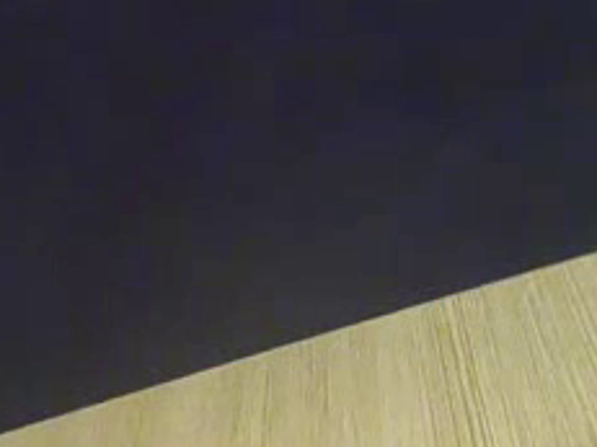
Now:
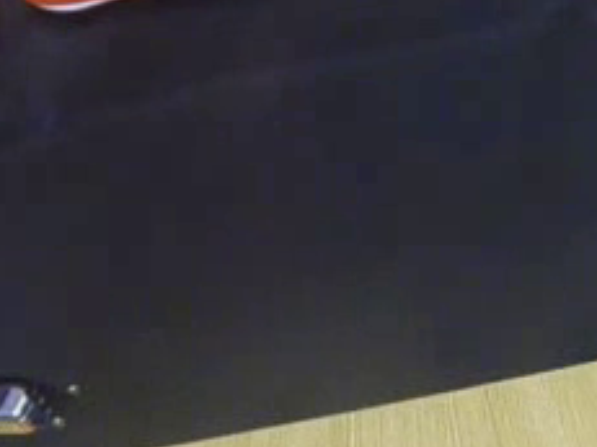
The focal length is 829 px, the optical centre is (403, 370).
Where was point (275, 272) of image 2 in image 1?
[352, 134]
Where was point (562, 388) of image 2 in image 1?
out of view
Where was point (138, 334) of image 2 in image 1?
[184, 230]
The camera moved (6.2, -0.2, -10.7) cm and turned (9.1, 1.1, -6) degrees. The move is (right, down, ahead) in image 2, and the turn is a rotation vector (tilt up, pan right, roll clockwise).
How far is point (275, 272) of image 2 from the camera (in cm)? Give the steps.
In image 1: (352, 134)
Lens distortion: too large to triangulate
Depth ≈ 55.5 cm
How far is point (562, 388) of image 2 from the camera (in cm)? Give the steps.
In image 1: out of view, so can't triangulate
Depth ≈ 61.2 cm
